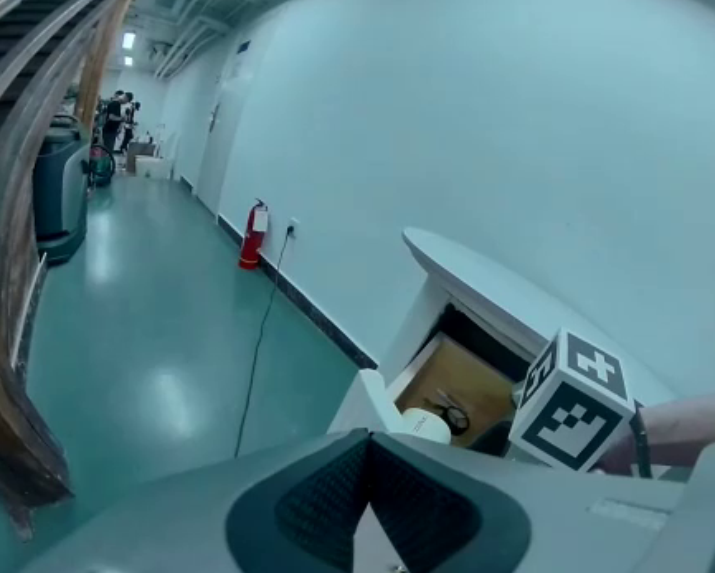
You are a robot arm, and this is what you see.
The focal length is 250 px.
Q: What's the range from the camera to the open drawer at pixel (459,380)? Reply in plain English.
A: In this image, the depth of the open drawer at pixel (459,380) is roughly 418 millimetres.
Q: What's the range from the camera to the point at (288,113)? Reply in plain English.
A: In this image, the depth of the point at (288,113) is roughly 1506 millimetres.
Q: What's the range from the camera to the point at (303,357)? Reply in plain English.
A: In this image, the depth of the point at (303,357) is roughly 1172 millimetres.
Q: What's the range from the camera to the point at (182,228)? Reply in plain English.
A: In this image, the depth of the point at (182,228) is roughly 1961 millimetres.
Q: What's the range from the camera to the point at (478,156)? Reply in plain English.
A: In this image, the depth of the point at (478,156) is roughly 803 millimetres.
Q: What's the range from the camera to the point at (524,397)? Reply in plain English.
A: In this image, the depth of the point at (524,397) is roughly 162 millimetres.
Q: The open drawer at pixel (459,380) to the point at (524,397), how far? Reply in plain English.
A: The real-world distance between the open drawer at pixel (459,380) and the point at (524,397) is approximately 277 millimetres.
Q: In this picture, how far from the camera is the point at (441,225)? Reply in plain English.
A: The point at (441,225) appears at a camera distance of 915 millimetres.
